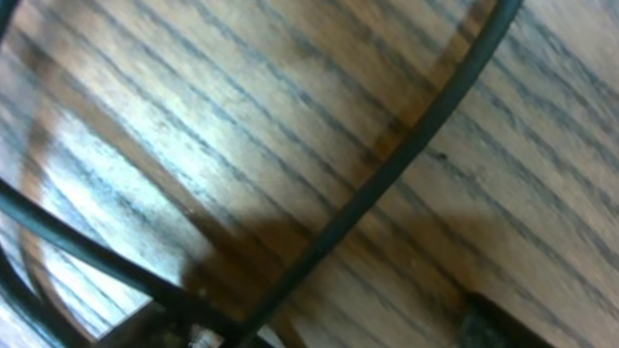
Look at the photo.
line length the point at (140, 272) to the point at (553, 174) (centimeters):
9.1
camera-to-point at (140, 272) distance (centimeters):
9.9
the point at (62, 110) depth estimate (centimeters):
9.1
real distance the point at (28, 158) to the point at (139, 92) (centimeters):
3.0
